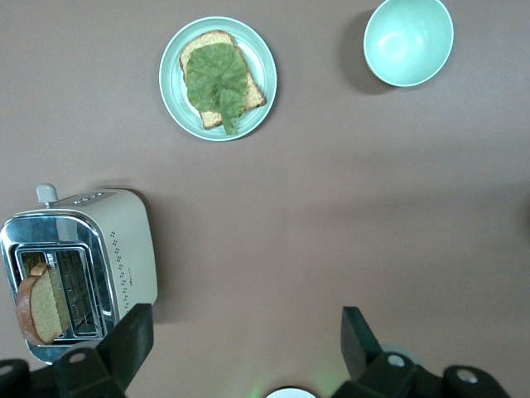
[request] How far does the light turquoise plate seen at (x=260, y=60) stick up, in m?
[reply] I'd say 0.020 m.
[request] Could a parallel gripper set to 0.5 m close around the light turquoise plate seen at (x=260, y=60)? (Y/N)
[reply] Y
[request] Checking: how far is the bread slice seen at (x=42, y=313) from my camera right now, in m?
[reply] Somewhere near 0.444 m.
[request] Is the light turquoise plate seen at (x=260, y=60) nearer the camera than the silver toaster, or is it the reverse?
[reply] The silver toaster.
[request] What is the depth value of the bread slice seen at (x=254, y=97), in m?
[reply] It's about 0.541 m away.
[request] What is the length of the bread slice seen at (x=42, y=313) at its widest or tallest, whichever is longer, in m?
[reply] Roughly 0.111 m at its longest.
